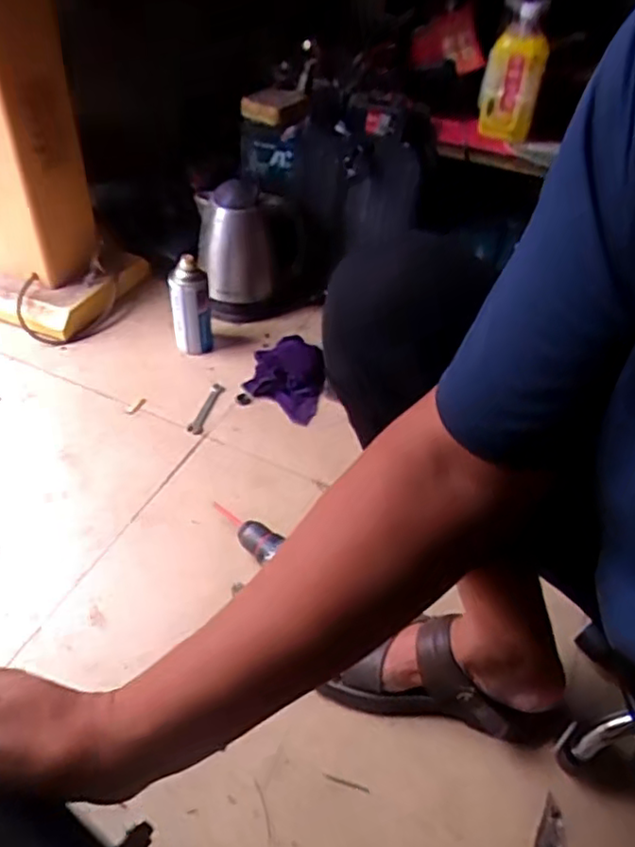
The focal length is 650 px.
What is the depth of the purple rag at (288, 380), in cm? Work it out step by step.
Edges: (255, 354), (322, 393)
Actual span across the view ≈ 12.9 cm
Apparent span = √((322 − 255)² + (393 − 354)²) = 78 px
Distance from the camera = focal length × actual span / apparent span = 650 × 12.9 / 78 = 107.5 cm
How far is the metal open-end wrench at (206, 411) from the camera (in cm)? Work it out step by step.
Edges: (222, 385), (192, 434)
Actual span across the view ≈ 9.1 cm
Apparent span = √((222 − 192)² + (434 − 385)²) = 57 px
Distance from the camera = focal length × actual span / apparent span = 650 × 9.1 / 57 = 103.8 cm
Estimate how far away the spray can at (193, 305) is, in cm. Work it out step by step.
Edges: (184, 254), (197, 355)
Actual span across the view ≈ 17.1 cm
Apparent span = √((197 − 184)² + (355 − 254)²) = 102 px
Distance from the camera = focal length × actual span / apparent span = 650 × 17.1 / 102 = 109.0 cm
